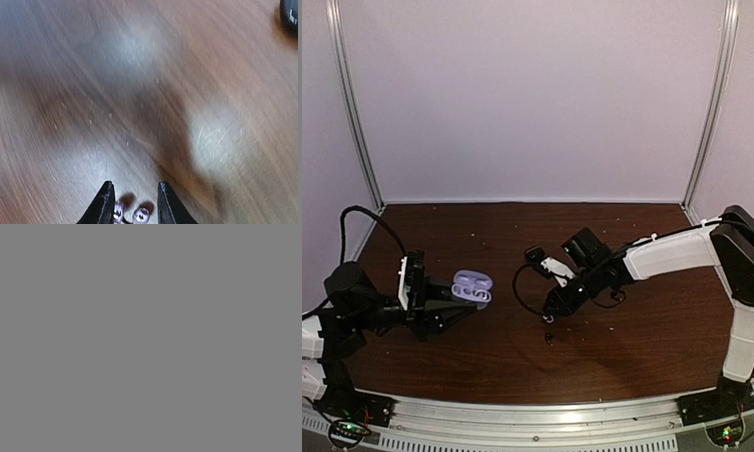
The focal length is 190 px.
how far left right up down to get on the loose lavender bud seen at column 142, row 215
Round it. Answer in a sentence.
Correction is 1 cm right and 5 cm down.
Report the distance the loose lavender bud seen at column 142, row 215 lies ahead of the fingertips along the gripper's heading. Round it. Tell me briefly.
About 1 cm, forward only.
